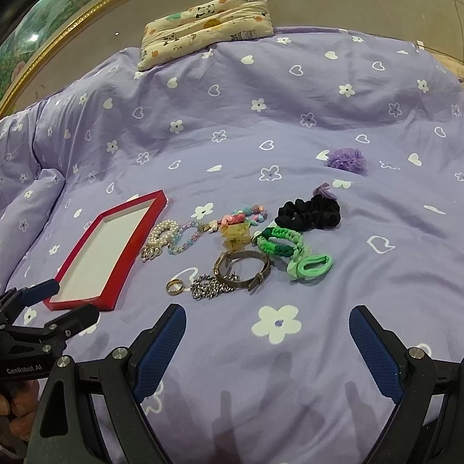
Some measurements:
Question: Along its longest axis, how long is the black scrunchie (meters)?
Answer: roughly 0.090 m

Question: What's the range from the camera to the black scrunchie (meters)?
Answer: roughly 0.291 m

